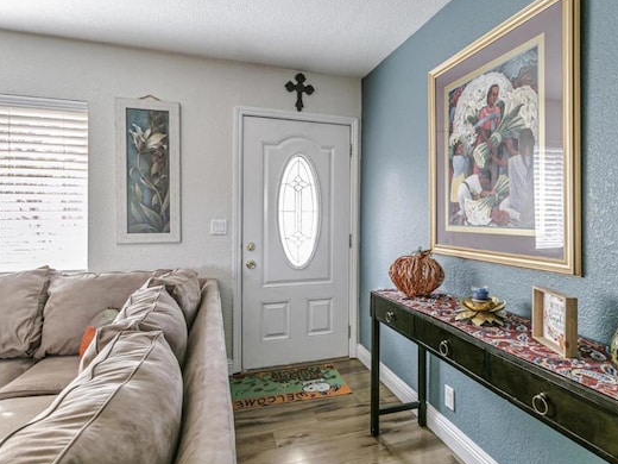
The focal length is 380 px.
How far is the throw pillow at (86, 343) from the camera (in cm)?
193.7
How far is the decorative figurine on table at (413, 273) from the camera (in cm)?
193.7
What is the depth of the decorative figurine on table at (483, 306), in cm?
152.4
